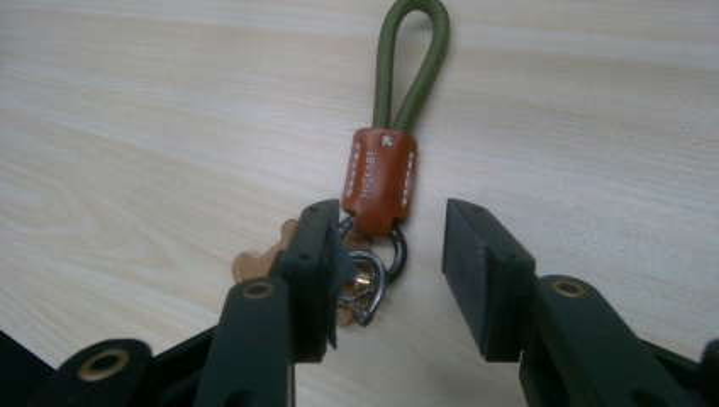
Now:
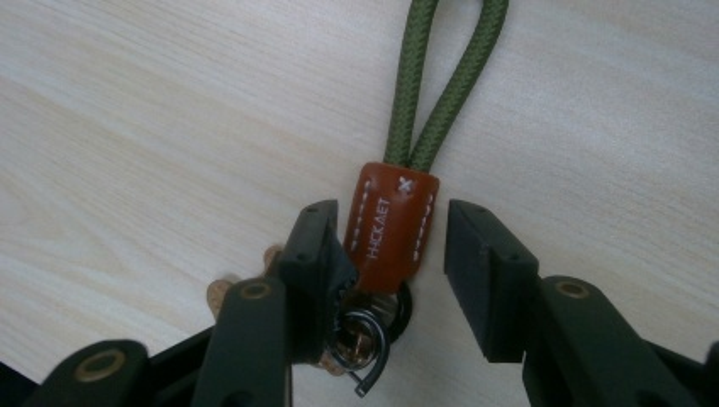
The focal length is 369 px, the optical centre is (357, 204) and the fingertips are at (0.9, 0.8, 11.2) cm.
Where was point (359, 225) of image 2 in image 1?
[354, 176]
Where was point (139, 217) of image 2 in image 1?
[186, 218]
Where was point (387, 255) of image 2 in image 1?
[378, 196]
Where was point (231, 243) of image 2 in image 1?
[255, 225]
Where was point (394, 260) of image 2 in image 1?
[384, 200]
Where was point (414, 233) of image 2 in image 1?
[400, 180]
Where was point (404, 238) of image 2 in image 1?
[392, 184]
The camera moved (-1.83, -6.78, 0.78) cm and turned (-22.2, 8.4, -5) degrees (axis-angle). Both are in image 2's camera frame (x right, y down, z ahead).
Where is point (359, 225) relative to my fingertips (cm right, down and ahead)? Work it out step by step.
In image 1: (354, 176)
Lens distortion: small
With the camera's turn undone = (354, 176) rotated by (22.2, -8.4, 5) degrees = (305, 15)
Disparity in y = 15 - 225 = -210 px
Pixels from centre = 15 - 204 = -189 px
Depth = (focal length * move down - pixels from centre * move ahead) / disparity = (369 * (-6.78) - (-189) * 0.78) / (-210) = (-2501.82 - (-147.42)) / (-210) = -2354.4 / (-210) = 11.2 cm
Right of the camera = (x - centre x) * depth / focal length = (359 - 357) * 11.2 / 369 = 0.1 cm
Down from the camera = (y - centre y) * depth / focal length = (225 - 204) * 11.2 / 369 = 0.6 cm
Offset = (right, down, depth) - fingertips = (0.1, 0.6, 11.2) - (0.9, 0.8, 11.2) = (-0.8, -0.2, 0.0) cm
Between the fingers? yes
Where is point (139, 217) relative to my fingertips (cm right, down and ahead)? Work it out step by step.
In image 1: (186, 218)
Lens distortion: small
With the camera's turn undone = (186, 218) rotated by (22.2, -8.4, 5) degrees = (104, 43)
Disparity in y = 43 - 217 = -174 px
Pixels from centre = 43 - 204 = -161 px
Depth = (focal length * move down - pixels from centre * move ahead) / disparity = (369 * (-6.78) - (-161) * 0.78) / (-174) = (-2501.82 - (-125.58)) / (-174) = -2376.24 / (-174) = 13.7 cm
Right of the camera = (x - centre x) * depth / focal length = (139 - 357) * 13.7 / 369 = -8.1 cm
Down from the camera = (y - centre y) * depth / focal length = (217 - 204) * 13.7 / 369 = 0.5 cm
Offset = (right, down, depth) - fingertips = (-8.1, 0.5, 13.7) - (0.9, 0.8, 11.2) = (-9.0, -0.3, 2.5) cm
Between the fingers? no
